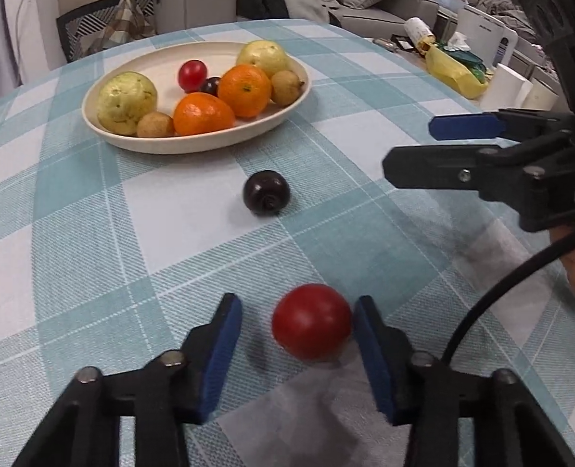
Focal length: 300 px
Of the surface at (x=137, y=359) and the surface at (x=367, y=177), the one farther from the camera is the surface at (x=367, y=177).
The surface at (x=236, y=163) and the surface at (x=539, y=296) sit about 28.8 centimeters from each other.
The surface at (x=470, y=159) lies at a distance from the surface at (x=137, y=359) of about 18.6 centimeters.
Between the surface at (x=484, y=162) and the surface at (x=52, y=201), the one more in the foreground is the surface at (x=484, y=162).
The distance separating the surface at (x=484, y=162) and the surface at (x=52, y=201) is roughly 29.2 centimeters.
